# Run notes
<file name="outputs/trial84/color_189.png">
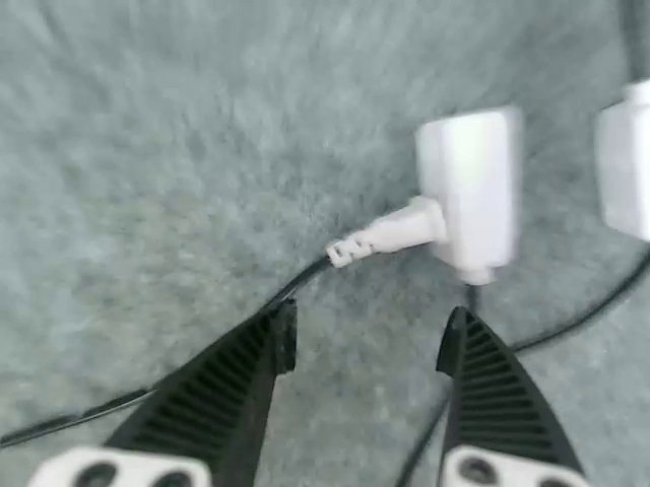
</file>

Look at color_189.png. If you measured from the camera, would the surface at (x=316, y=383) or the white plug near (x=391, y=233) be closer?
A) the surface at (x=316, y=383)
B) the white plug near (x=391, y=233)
B) the white plug near (x=391, y=233)

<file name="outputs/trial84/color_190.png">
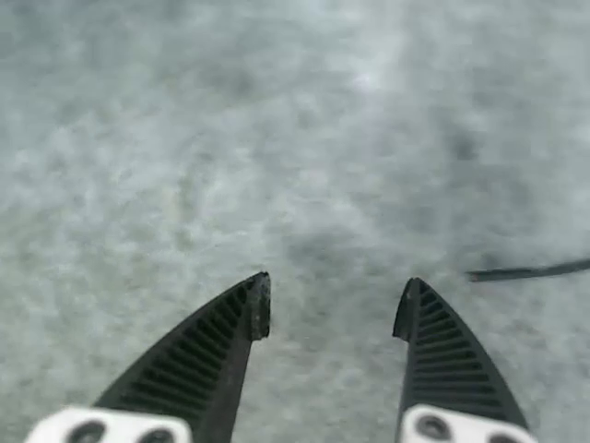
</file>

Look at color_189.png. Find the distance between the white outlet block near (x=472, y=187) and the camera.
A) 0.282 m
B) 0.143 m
B) 0.143 m

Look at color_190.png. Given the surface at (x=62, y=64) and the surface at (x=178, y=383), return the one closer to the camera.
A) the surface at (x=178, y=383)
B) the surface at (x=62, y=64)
A) the surface at (x=178, y=383)

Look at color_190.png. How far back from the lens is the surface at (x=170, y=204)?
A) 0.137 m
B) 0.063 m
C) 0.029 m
A) 0.137 m

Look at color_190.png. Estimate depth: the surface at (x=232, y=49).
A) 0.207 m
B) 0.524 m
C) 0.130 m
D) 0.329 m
C) 0.130 m

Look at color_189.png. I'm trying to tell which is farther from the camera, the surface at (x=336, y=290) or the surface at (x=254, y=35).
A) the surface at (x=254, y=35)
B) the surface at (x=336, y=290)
B) the surface at (x=336, y=290)

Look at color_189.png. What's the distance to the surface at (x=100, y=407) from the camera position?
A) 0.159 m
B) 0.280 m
A) 0.159 m

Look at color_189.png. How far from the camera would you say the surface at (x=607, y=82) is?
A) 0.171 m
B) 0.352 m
A) 0.171 m

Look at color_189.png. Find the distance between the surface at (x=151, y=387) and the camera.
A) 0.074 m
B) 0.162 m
B) 0.162 m

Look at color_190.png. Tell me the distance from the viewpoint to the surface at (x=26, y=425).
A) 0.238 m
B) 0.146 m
B) 0.146 m

